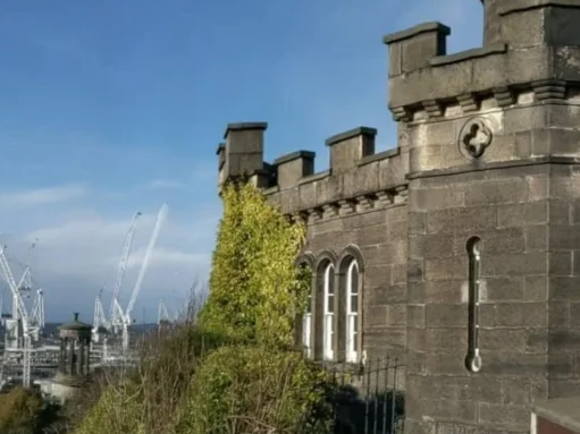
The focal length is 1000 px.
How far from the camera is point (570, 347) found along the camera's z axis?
10.6m

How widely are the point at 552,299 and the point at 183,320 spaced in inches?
304

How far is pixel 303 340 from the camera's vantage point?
54.7 feet

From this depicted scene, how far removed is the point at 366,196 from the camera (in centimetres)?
1469

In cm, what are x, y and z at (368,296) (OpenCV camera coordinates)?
(117, 119, 1488)

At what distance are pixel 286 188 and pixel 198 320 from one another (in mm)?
2789

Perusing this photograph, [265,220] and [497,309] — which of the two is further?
[265,220]

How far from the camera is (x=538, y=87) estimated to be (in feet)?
35.2

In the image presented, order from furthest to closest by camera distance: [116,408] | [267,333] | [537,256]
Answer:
[267,333], [116,408], [537,256]

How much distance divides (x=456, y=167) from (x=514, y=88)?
1172mm

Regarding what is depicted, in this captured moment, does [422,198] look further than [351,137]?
No

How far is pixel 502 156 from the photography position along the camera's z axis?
11087mm

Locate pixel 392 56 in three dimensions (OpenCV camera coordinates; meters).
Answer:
(1.27, -2.00, 12.31)

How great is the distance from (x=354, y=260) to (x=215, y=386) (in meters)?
4.81

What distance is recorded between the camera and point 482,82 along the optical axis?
11.1m

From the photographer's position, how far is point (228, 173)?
711 inches

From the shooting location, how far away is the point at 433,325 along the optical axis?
11.7 meters

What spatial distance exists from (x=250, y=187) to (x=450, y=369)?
728 cm

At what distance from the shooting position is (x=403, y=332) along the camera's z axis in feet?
45.7

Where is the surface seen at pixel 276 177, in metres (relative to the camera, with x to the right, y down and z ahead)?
(-0.24, -0.72, 18.05)

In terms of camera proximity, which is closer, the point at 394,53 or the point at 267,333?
the point at 394,53

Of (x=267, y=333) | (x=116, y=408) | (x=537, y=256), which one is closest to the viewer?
(x=537, y=256)

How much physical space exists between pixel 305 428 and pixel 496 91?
4390mm
